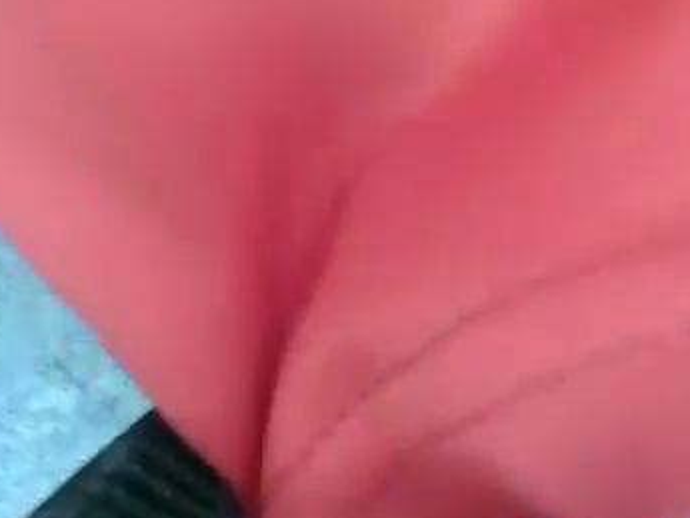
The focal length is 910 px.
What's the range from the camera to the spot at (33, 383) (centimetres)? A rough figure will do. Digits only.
18

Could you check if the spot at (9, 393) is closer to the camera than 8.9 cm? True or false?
false

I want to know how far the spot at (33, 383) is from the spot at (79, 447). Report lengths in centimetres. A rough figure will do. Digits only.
2

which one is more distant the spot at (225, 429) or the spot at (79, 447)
spot at (79, 447)

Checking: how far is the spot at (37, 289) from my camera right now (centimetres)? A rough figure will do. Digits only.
16

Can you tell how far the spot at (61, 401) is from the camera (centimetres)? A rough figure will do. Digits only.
18

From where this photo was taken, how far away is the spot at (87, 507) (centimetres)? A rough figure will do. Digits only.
10

